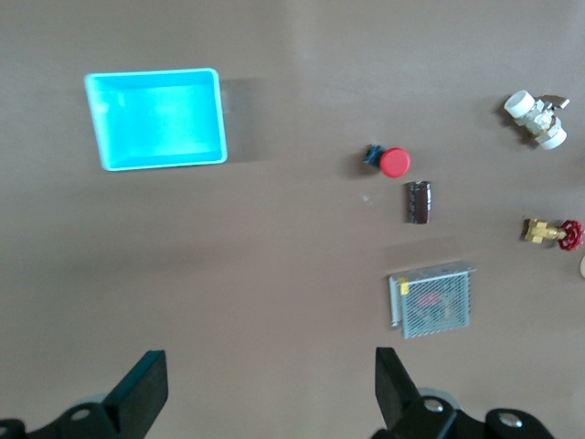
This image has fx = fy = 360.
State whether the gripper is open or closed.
The gripper is open.
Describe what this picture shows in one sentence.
A bright cyan tray, a perforated metal enclosure, a red push button, a small dark component and some valve-like fittings lie spread out on a plain grey-brown surface, with black gripper fingers at the bottom edge.
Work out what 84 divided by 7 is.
12
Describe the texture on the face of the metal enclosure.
A grid of small perforations
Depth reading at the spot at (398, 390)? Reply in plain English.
11.6 cm, roughly.
